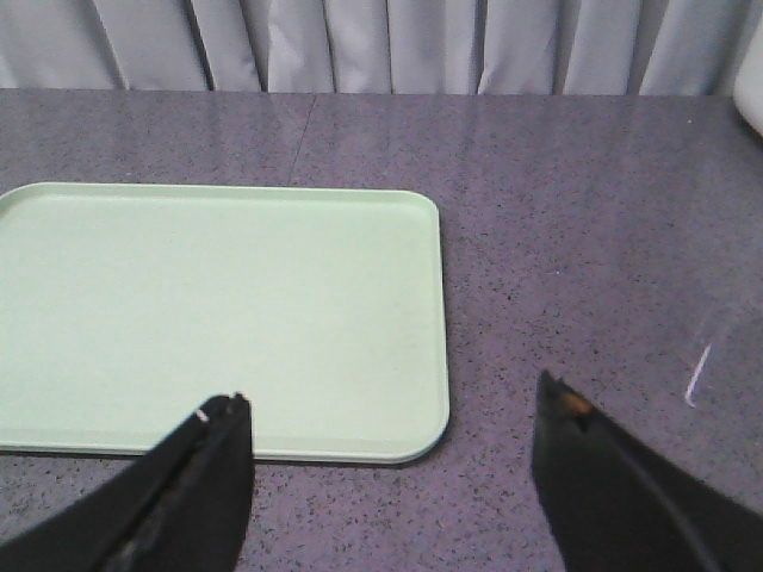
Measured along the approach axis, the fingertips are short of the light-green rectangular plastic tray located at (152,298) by 28.7cm.
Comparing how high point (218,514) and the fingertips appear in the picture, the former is lower.
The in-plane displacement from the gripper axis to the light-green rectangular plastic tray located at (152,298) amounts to 16.6cm left and 9.4cm down.
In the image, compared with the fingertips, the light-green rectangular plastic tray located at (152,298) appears higher.
